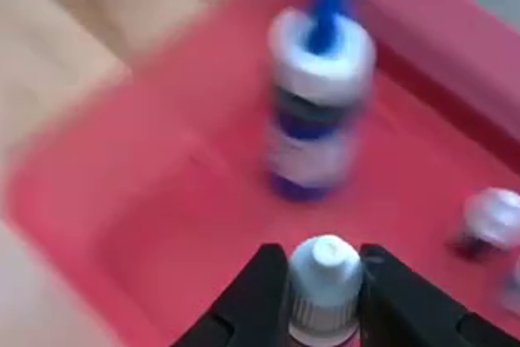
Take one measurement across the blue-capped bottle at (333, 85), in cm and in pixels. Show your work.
Physical size ≈ 3.1 cm
Opposite edges: (275, 85), (368, 86)
Size in the image = √((368 − 275)² + (86 − 85)²) = 93 px
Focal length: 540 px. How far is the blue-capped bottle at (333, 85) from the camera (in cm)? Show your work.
Distance from the camera = focal length × physical size ÷ size in the image = 540 × 3.1 ÷ 93 = 18.0 cm
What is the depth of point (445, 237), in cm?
24.5
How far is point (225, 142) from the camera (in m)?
0.264
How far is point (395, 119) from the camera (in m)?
0.271
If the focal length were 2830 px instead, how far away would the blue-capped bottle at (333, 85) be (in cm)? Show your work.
Distance from the camera = focal length × physical size ÷ size in the image = 2830 × 3.1 ÷ 93 = 94.3 cm
